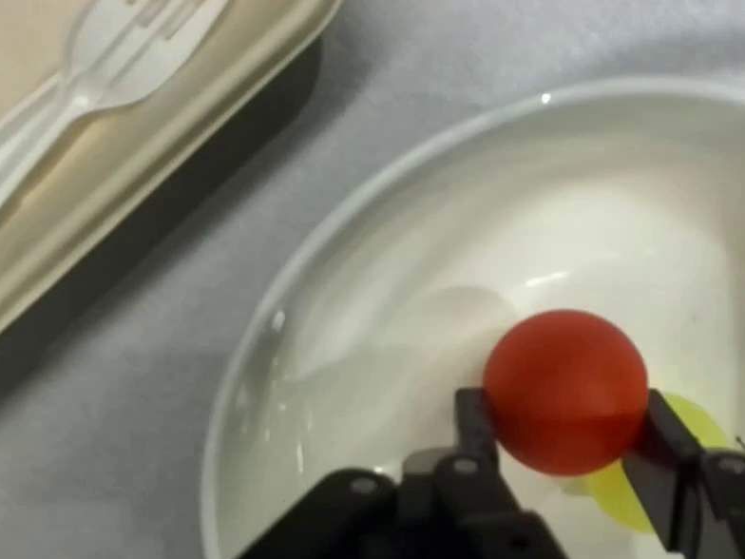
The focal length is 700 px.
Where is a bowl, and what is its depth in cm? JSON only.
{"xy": [673, 205], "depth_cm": 17.9}
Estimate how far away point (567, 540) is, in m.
0.220
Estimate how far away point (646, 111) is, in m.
0.133
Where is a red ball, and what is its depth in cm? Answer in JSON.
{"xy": [563, 381], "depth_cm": 15.1}
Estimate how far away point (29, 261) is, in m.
0.150
